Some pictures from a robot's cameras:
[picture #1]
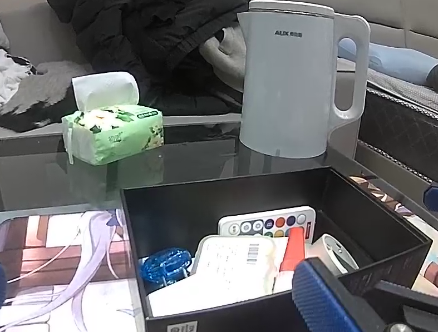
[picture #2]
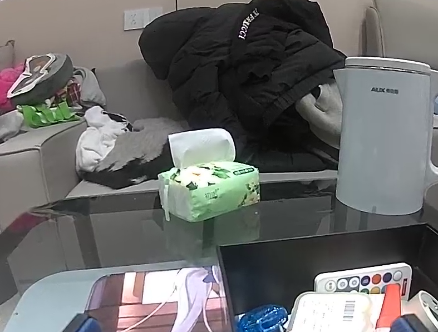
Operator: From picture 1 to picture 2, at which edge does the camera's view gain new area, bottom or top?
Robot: Top.
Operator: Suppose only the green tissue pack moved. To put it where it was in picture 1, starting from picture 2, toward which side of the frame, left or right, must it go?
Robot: Left.
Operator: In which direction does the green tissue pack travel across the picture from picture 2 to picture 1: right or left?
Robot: Left.
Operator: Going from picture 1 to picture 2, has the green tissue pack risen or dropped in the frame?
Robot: Dropped.
